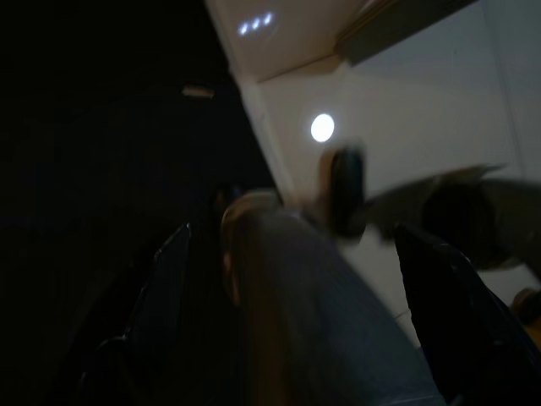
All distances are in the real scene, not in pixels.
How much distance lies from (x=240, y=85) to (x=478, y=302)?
565mm

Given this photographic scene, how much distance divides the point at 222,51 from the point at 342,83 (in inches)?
8.84

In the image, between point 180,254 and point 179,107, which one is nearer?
point 180,254

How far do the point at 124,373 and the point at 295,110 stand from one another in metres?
0.591

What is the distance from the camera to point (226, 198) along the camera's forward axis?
593mm

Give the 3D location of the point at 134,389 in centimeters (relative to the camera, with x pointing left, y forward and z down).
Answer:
(2.7, 6.6, 3.6)

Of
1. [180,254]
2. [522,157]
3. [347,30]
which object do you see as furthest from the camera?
[522,157]

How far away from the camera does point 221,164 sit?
23.27 inches

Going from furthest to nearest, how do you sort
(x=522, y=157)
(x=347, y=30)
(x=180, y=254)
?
(x=522, y=157) → (x=347, y=30) → (x=180, y=254)

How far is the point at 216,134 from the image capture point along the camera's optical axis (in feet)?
1.903

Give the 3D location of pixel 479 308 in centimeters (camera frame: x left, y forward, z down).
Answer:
(-4.4, 7.2, 2.3)

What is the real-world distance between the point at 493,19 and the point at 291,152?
537mm

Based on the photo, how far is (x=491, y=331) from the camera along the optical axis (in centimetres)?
6.8

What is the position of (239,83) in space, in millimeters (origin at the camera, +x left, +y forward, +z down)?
(57, 584, -201)

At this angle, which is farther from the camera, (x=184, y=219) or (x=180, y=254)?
(x=184, y=219)

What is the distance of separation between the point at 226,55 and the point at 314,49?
0.161m

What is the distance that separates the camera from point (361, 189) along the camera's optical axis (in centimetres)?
64.4

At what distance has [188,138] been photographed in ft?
1.868

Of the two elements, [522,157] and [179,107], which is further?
[522,157]

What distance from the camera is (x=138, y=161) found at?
55.5 cm

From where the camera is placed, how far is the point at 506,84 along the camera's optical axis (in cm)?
75.8
